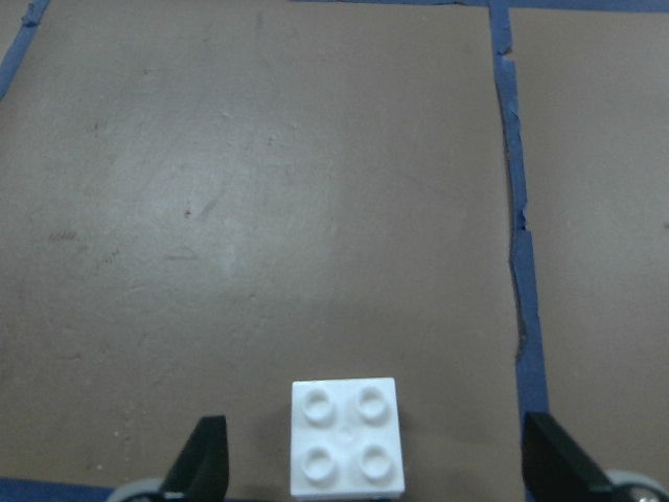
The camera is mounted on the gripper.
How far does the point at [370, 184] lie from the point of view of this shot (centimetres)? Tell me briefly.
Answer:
I'd say 20.2 cm.
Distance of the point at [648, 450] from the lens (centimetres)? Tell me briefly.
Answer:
15.4 cm from the camera.
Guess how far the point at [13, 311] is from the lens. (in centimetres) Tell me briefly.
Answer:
Its depth is about 18.3 cm.
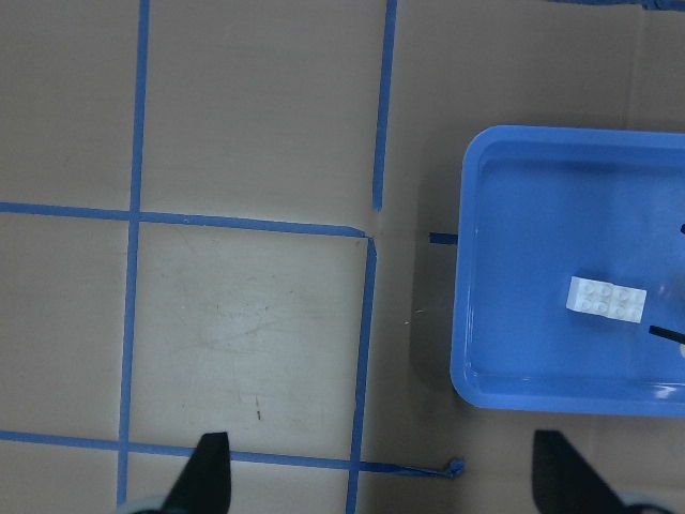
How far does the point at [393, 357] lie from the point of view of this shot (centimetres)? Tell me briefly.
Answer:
I'd say 50.3 cm.
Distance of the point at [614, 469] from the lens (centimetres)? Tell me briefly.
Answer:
50.5 cm from the camera.
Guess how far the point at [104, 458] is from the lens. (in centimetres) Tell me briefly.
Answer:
Its depth is about 51.8 cm.
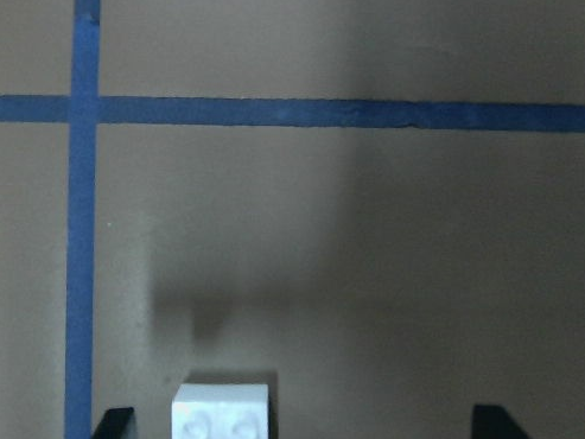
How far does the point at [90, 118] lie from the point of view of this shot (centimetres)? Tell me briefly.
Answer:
I'd say 17.2 cm.
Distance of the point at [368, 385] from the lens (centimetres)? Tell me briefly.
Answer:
17.4 cm from the camera.
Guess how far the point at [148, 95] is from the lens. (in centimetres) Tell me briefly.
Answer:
Its depth is about 17.0 cm.
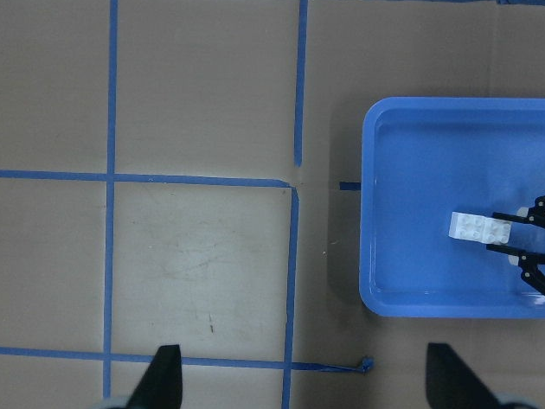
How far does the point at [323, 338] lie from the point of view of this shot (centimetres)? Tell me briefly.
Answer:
I'd say 52.6 cm.
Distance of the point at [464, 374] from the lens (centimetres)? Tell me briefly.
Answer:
12.0 cm from the camera.
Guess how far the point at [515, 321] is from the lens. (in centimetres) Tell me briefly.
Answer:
Its depth is about 51.5 cm.
